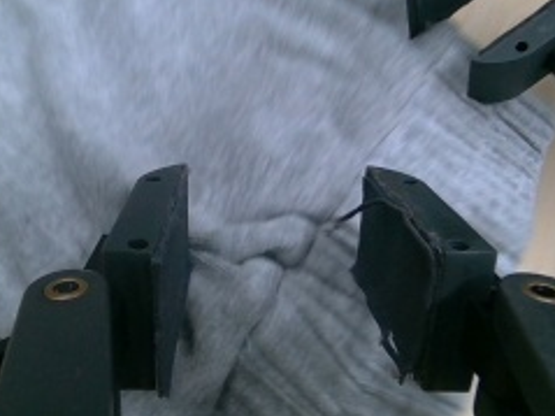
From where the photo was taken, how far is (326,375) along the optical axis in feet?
0.34

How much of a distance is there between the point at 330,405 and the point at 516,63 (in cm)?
9.8

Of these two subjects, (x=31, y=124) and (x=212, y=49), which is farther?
(x=212, y=49)

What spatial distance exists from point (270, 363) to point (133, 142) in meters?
0.07

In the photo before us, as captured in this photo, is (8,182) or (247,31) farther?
(247,31)

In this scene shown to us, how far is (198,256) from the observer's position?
11.2cm

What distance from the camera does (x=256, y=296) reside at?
10.6cm

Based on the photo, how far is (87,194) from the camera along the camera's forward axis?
120mm

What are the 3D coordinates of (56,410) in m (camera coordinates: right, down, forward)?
(-0.021, 0.020, 0.048)

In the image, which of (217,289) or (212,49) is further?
(212,49)

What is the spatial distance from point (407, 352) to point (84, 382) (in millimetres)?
53

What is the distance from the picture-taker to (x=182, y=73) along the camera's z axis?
0.521 ft

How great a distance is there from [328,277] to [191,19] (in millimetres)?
108

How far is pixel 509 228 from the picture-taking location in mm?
126

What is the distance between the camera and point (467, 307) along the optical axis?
0.08 m

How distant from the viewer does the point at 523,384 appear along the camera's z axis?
6.2 cm

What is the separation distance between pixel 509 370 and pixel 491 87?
96 mm

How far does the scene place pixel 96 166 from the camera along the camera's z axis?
0.12m

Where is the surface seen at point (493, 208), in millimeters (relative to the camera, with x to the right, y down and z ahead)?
(55, 0, 134)

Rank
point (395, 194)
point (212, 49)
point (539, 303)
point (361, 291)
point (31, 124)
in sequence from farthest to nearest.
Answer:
point (212, 49)
point (31, 124)
point (361, 291)
point (395, 194)
point (539, 303)

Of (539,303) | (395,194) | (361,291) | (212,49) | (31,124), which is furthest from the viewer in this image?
(212,49)

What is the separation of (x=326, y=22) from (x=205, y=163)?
0.252ft

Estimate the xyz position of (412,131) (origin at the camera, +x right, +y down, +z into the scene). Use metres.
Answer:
(0.039, -0.023, 0.151)
